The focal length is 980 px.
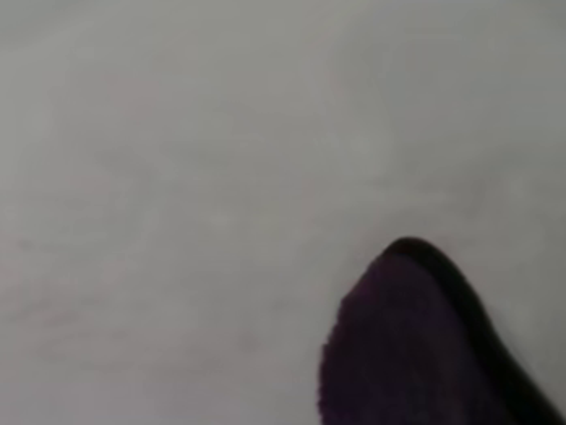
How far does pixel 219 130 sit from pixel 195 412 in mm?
74

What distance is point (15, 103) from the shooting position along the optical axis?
0.262 m

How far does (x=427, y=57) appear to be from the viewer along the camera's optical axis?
255mm

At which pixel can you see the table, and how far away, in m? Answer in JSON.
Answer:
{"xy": [85, 167], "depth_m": 0.249}

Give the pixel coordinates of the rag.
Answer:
(440, 409)

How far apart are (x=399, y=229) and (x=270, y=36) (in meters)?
0.067

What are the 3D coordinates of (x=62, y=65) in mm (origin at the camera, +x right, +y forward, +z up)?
(-61, 266, 41)

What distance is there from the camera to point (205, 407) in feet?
0.708

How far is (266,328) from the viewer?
0.224 meters

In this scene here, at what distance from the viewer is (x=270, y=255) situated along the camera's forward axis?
0.233 metres

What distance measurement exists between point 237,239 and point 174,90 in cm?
4.9

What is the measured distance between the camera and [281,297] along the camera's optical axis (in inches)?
8.93

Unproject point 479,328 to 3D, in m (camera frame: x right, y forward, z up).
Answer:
(0.042, 0.217, -0.025)

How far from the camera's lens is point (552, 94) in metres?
0.246

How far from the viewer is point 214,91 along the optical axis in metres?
0.257

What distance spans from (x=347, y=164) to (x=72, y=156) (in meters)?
0.071
